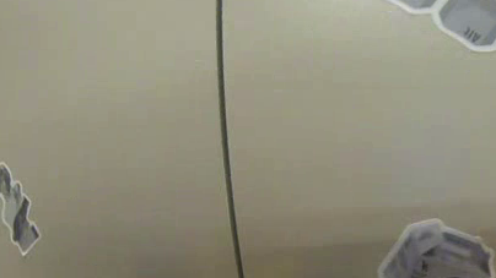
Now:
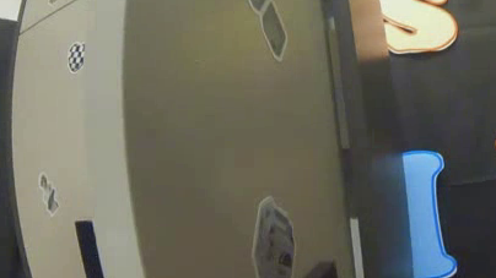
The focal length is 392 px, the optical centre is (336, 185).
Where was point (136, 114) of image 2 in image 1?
moved
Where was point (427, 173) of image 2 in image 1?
out of view
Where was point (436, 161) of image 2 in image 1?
out of view
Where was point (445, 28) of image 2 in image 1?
out of view
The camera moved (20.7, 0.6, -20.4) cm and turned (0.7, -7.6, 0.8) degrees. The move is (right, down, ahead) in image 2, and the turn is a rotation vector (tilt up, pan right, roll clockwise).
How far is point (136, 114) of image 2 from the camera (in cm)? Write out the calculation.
Match in image 1: it moved, so can't triangulate
Estimated depth ≈ 8.3 cm
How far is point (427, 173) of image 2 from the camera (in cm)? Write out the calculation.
Match in image 1: out of view, so can't triangulate
Estimated depth ≈ 77.8 cm
